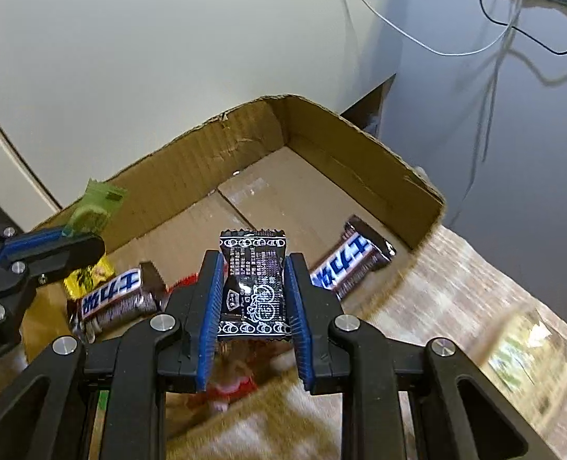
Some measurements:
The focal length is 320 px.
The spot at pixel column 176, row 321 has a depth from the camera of 8.0 cm.
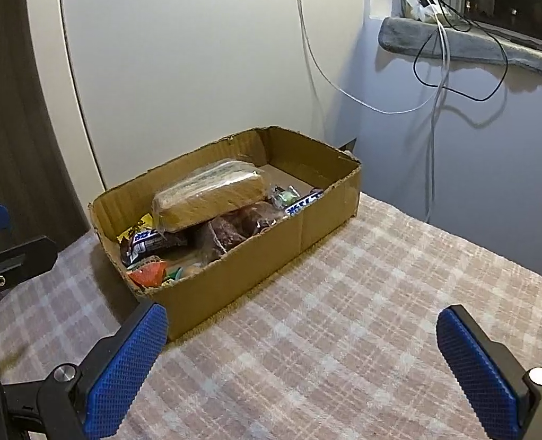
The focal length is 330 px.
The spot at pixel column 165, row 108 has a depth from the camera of 40.6 cm.
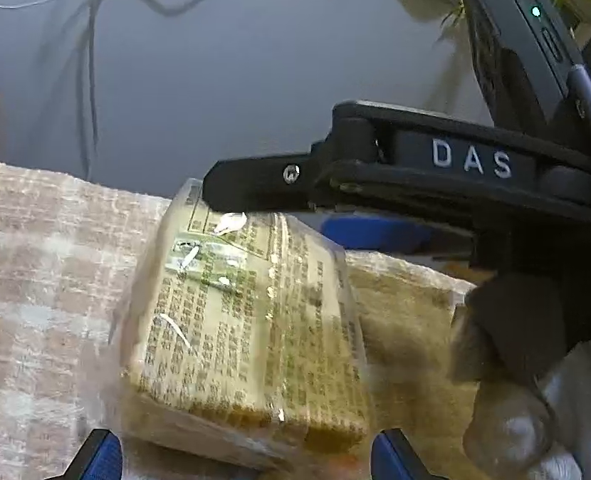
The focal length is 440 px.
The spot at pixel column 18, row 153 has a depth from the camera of 58.9 cm.
